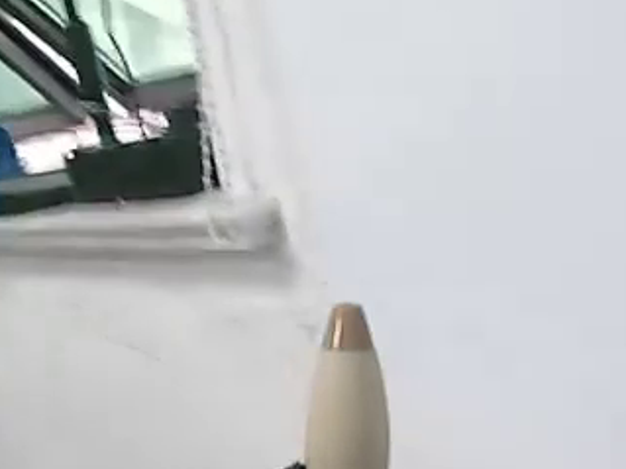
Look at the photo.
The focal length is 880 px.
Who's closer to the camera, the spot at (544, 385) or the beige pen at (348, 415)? beige pen at (348, 415)
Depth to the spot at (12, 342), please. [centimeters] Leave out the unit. 113.9
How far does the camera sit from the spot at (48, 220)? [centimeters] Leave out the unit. 98.4
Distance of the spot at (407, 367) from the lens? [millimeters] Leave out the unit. 646
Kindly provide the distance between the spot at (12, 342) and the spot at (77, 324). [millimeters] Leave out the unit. 174
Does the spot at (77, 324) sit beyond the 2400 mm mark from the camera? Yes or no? No.
